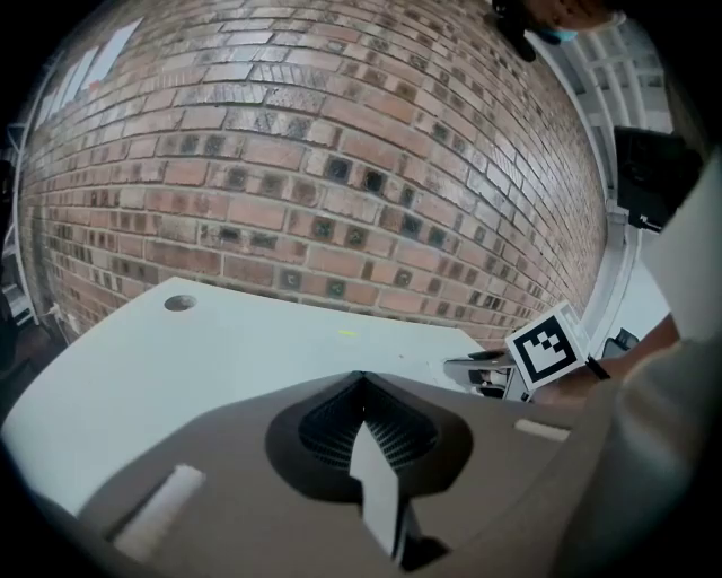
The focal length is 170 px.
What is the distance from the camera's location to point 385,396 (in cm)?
7.9

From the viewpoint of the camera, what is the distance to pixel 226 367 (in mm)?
160

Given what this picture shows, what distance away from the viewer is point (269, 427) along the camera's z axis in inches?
1.76

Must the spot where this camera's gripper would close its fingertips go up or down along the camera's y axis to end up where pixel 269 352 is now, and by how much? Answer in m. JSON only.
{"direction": "down", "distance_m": 0.035}

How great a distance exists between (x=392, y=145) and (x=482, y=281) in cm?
46.5

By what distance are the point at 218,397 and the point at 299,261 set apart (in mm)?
273

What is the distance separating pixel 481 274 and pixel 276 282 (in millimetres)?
570

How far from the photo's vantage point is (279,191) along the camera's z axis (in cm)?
28.0

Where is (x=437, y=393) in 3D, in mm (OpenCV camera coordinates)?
(37, 51, 71)

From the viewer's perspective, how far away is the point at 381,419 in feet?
0.26

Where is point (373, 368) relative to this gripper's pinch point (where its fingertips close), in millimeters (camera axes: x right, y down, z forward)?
(13, 69, 136)

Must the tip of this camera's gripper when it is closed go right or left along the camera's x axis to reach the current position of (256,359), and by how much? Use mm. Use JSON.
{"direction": "left", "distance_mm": 142}

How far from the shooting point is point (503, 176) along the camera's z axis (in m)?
0.36

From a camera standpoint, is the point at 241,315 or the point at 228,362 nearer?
the point at 228,362

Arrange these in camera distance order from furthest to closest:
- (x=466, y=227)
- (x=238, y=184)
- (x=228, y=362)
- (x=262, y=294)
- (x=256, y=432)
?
(x=466, y=227)
(x=262, y=294)
(x=238, y=184)
(x=228, y=362)
(x=256, y=432)

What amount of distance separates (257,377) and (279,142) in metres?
0.39

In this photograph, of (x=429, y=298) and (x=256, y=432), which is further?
(x=429, y=298)

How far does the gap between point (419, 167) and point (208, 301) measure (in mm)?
504

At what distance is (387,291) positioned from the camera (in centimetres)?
41.2

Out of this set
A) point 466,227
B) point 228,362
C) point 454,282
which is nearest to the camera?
point 228,362

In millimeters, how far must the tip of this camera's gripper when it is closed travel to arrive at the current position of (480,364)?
181

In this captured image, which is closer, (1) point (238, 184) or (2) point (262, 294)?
(1) point (238, 184)

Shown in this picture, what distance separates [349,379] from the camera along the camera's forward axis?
0.317ft

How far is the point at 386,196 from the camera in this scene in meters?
0.33

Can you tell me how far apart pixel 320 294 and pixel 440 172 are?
0.40 metres

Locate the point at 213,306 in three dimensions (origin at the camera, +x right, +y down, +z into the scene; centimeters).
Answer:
(-26.0, 3.1, 24.6)

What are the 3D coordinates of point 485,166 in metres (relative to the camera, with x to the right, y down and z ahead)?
(0.340, -0.333, 0.340)
